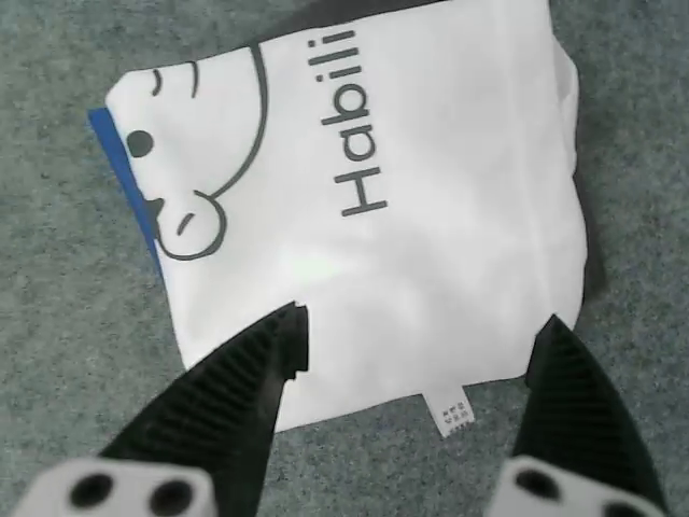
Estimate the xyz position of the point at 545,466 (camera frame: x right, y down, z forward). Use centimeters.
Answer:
(3.2, 3.3, 7.6)

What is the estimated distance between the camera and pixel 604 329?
244 mm

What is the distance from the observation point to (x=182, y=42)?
22.5 centimetres

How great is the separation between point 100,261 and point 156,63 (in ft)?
0.319

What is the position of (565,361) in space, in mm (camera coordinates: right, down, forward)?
(49, 24, 107)

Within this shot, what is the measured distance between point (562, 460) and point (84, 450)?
0.247 meters

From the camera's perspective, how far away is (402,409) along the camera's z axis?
0.250 m

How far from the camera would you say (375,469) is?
254 mm

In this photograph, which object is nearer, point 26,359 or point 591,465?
point 591,465

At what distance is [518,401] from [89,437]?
0.718 feet

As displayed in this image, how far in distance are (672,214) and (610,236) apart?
31mm

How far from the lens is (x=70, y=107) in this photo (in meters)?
0.228

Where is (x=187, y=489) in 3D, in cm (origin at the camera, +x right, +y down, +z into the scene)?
(-2.3, 3.6, 7.4)

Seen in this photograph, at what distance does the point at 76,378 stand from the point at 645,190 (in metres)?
0.292

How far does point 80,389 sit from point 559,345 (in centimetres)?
23.0

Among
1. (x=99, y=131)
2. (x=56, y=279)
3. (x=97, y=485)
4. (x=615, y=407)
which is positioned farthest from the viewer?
(x=56, y=279)

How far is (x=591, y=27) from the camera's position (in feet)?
0.735

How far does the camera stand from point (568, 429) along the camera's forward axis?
0.088 metres

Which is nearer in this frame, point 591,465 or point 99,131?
point 591,465

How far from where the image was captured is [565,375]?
10.2 centimetres

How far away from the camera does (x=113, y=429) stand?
0.821 ft

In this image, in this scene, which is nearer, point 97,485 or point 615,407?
point 97,485

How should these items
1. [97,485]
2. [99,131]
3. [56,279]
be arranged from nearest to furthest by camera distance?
[97,485] → [99,131] → [56,279]
